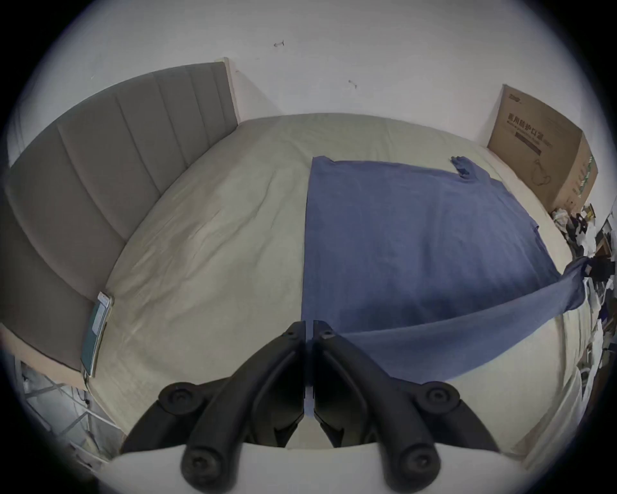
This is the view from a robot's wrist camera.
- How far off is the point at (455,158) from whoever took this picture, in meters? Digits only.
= 0.425
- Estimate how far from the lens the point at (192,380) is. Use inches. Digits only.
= 5.4
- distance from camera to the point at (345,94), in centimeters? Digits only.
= 65.3
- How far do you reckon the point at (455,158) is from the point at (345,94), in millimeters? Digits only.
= 577
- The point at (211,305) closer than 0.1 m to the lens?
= no
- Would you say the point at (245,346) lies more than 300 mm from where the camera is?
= no
